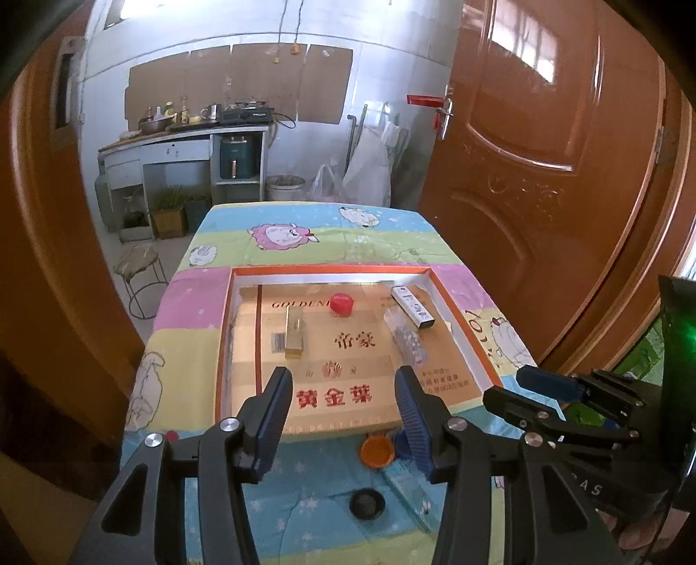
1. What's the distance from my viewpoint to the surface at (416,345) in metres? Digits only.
0.30
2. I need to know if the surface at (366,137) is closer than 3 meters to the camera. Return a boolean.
true
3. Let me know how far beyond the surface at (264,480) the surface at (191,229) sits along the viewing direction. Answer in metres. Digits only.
1.42
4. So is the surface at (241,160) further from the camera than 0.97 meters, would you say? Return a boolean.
true
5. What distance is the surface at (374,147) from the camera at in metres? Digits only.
1.30
